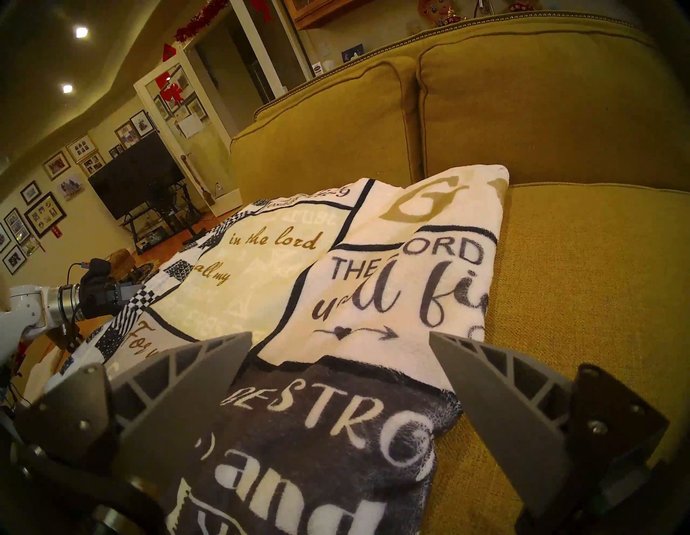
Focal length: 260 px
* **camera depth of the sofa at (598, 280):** 19.7 cm
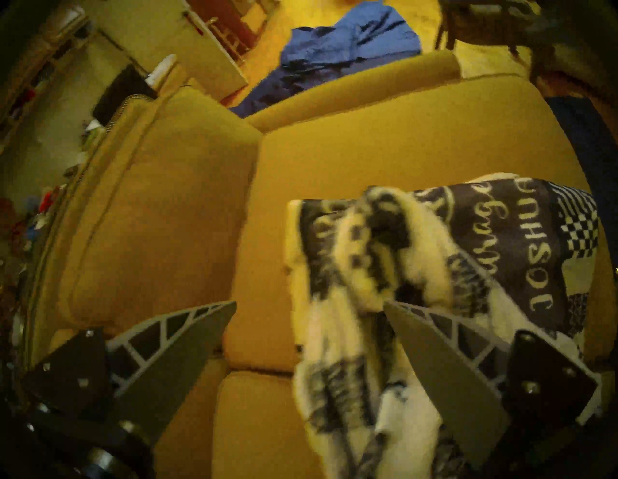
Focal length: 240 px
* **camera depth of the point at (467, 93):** 40.5 cm
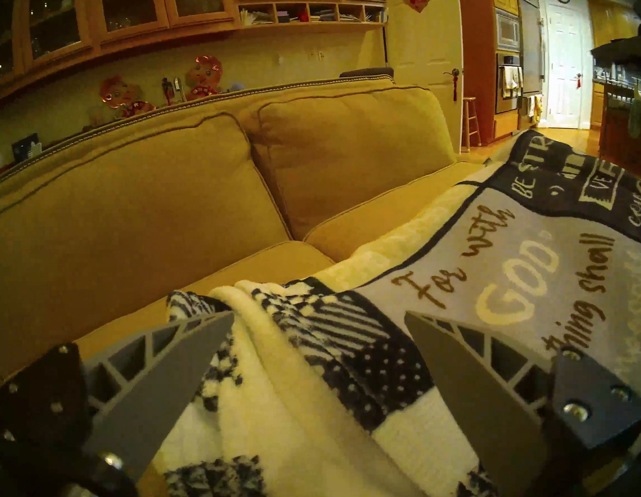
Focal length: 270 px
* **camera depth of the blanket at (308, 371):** 16.5 cm
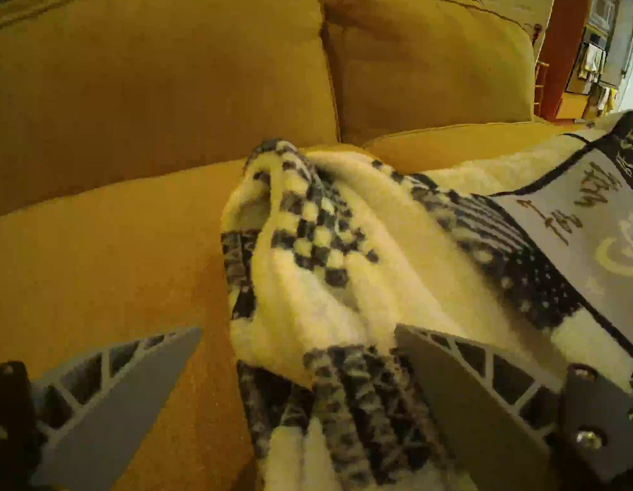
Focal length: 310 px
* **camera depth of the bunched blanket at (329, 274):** 14.5 cm
